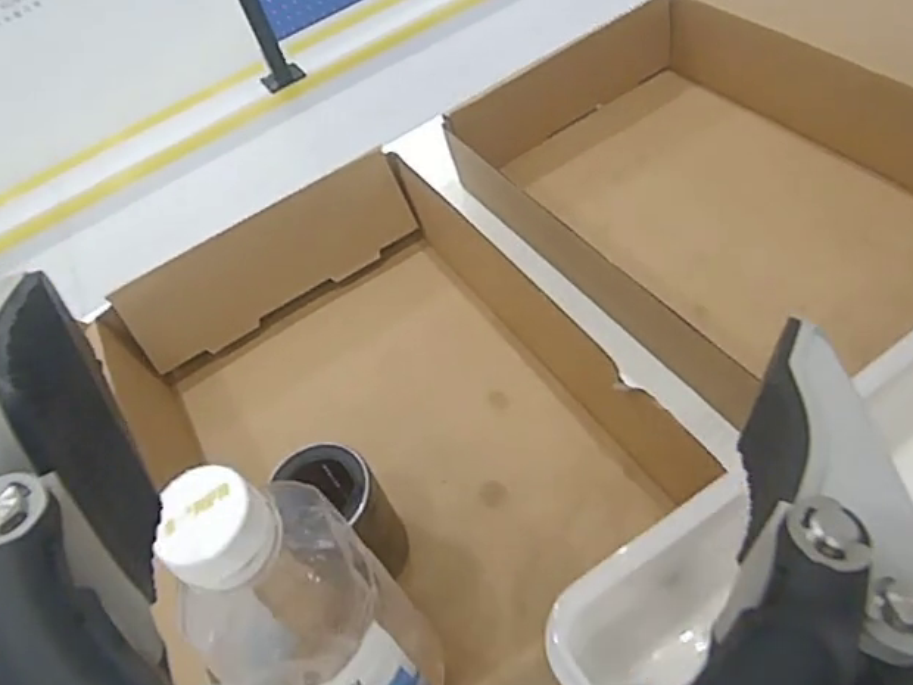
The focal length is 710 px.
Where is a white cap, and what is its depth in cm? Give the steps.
Location: (221, 531)
Edges: (177, 576), (246, 482)
Size in the image = √((246 - 177)² + (576 - 482)²) = 117 px
Real size ≈ 3.0 cm
Depth = focal length × real size / size in the image = 710 × 3.0 / 117 = 18.2 cm
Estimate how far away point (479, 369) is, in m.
0.424
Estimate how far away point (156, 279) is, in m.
0.447
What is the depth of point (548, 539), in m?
0.347
